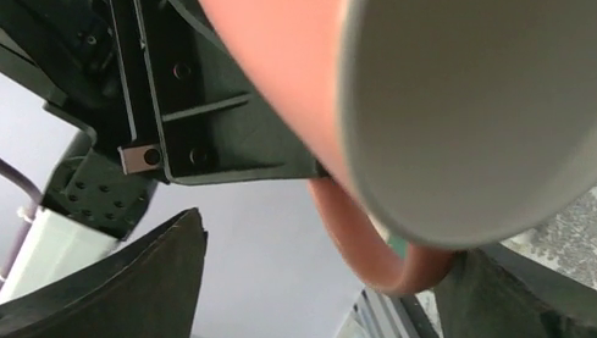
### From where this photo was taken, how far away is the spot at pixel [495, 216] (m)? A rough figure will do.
0.09 m from the camera.

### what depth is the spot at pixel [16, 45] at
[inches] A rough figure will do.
The camera is 10 in from the spot at pixel [16, 45].

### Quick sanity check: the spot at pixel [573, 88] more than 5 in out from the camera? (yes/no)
no

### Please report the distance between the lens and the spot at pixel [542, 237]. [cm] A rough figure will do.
54 cm.

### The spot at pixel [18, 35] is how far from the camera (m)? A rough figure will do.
0.24 m.

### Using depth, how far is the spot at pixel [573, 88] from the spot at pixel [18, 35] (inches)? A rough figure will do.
They're about 9 in apart.

